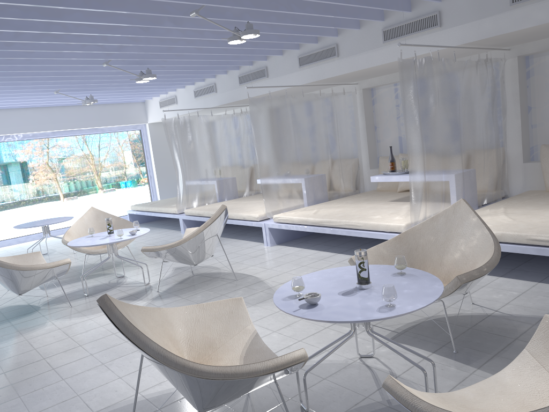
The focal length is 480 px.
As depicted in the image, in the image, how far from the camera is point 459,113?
456 cm

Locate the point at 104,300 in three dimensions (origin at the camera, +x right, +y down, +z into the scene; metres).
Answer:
(-0.70, 0.39, 1.97)

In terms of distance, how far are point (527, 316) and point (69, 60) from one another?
5.27m

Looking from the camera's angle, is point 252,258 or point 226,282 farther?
point 252,258

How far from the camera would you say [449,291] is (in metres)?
2.60

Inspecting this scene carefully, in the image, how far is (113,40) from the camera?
4.78 meters

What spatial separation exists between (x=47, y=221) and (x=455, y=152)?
18.9 ft

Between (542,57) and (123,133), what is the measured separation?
30.5ft

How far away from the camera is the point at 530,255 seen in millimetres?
4295

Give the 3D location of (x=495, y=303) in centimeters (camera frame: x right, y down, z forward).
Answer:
(154, 68, 330)

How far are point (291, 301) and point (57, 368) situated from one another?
6.07 ft

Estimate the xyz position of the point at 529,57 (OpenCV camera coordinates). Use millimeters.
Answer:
(2851, -1664, 5317)

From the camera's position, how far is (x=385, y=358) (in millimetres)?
2723

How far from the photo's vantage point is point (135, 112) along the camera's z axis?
1006 centimetres

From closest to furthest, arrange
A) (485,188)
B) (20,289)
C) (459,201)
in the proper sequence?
(459,201), (20,289), (485,188)

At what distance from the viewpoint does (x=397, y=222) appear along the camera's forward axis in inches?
176

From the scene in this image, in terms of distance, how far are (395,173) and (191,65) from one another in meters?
3.16

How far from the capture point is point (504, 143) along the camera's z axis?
5.26 meters

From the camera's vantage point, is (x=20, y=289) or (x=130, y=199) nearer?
(x=20, y=289)

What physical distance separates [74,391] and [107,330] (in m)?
0.96

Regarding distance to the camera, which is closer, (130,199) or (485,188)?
(485,188)

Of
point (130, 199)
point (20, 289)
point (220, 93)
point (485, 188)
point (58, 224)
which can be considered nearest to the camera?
point (20, 289)

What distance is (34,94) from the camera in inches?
296
